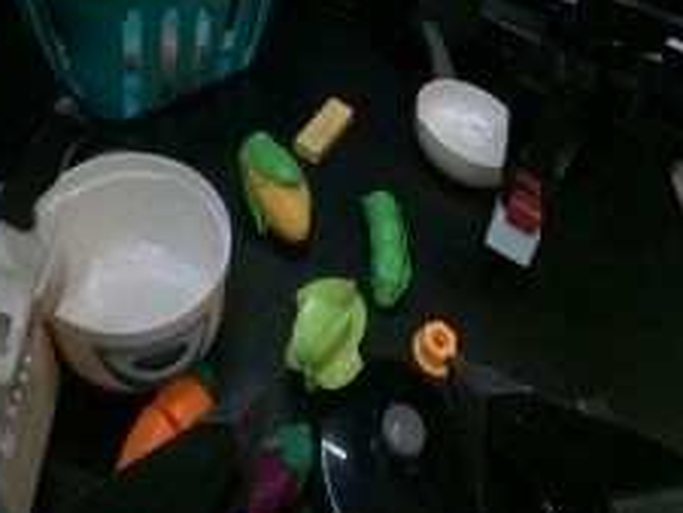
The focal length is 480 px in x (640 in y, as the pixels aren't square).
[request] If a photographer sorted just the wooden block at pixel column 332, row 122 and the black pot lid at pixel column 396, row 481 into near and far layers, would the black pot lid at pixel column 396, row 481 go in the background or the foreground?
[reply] the foreground
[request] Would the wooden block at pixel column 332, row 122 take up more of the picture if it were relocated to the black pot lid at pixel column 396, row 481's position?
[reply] yes
